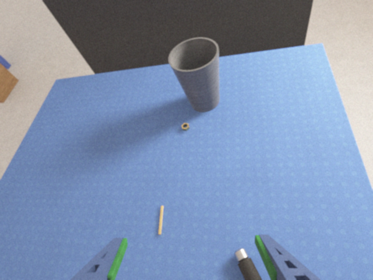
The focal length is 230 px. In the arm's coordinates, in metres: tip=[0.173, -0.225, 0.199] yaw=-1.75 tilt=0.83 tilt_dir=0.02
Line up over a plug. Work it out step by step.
Plug: pixel (246, 265)
Spot straight below the gripper: (229, 273)
Gap right in the picture ~ 0.023 m
Gap up in the picture ~ 0.006 m
Picture right, in the arm's axes = (cos(yaw), sin(yaw)) = (cos(-1.75), sin(-1.75)) = (-0.178, -0.984)
Picture up, in the arm's axes = (-sin(yaw), cos(yaw)) = (0.984, -0.178)
Move = gap right * picture right + gap up * picture up = 0.023 * (-0.178, -0.984) + 0.006 * (0.984, -0.178) = (0.002, -0.024) m
Goal = tip + move = (0.173, -0.225) + (0.002, -0.024) = (0.175, -0.249) m
Length of the move = sqrt(0.002**2 + (-0.024)**2) = 0.024 m
Lined up already (within 0.02 m)? 0.024 >= 0.02, so no
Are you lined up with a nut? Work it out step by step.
Nut: pixel (184, 125)
Spot straight below the gripper: (229, 273)
Gap right in the picture ~ -0.053 m
Gap up in the picture ~ 0.239 m
Picture right, in the arm's axes = (cos(yaw), sin(yaw)) = (cos(-1.75), sin(-1.75)) = (-0.178, -0.984)
Picture up, in the arm's axes = (-sin(yaw), cos(yaw)) = (0.984, -0.178)
Move = gap right * picture right + gap up * picture up = -0.053 * (-0.178, -0.984) + 0.239 * (0.984, -0.178) = (0.245, 0.010) m
Goal = tip + move = (0.173, -0.225) + (0.245, 0.010) = (0.418, -0.215) m
Length of the move = sqrt(0.245**2 + 0.010**2) = 0.245 m
Lined up (within 0.02 m)? 0.245 >= 0.02, so no
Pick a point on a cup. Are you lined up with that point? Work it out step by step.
Cup: pixel (201, 78)
Spot straight below the gripper: (229, 273)
Gap right in the picture ~ -0.003 m
Gap up in the picture ~ 0.257 m
Picture right, in the arm's axes = (cos(yaw), sin(yaw)) = (cos(-1.75), sin(-1.75)) = (-0.178, -0.984)
Picture up, in the arm's axes = (-sin(yaw), cos(yaw)) = (0.984, -0.178)
Move = gap right * picture right + gap up * picture up = -0.003 * (-0.178, -0.984) + 0.257 * (0.984, -0.178) = (0.253, -0.043) m
Goal = tip + move = (0.173, -0.225) + (0.253, -0.043) = (0.426, -0.268) m
Length of the move = sqrt(0.253**2 + (-0.043)**2) = 0.257 m
Lined up (within 0.02 m)? 0.257 >= 0.02, so no
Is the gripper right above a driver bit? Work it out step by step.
Driver bit: pixel (161, 220)
Spot straight below the gripper: (229, 273)
Gap right in the picture ~ -0.090 m
Gap up in the picture ~ 0.072 m
Picture right, in the arm's axes = (cos(yaw), sin(yaw)) = (cos(-1.75), sin(-1.75)) = (-0.178, -0.984)
Picture up, in the arm's axes = (-sin(yaw), cos(yaw)) = (0.984, -0.178)
Move = gap right * picture right + gap up * picture up = -0.090 * (-0.178, -0.984) + 0.072 * (0.984, -0.178) = (0.087, 0.076) m
Goal = tip + move = (0.173, -0.225) + (0.087, 0.076) = (0.260, -0.149) m
Length of the move = sqrt(0.087**2 + 0.076**2) = 0.116 m
Lined up (within 0.02 m)? 0.116 >= 0.02, so no
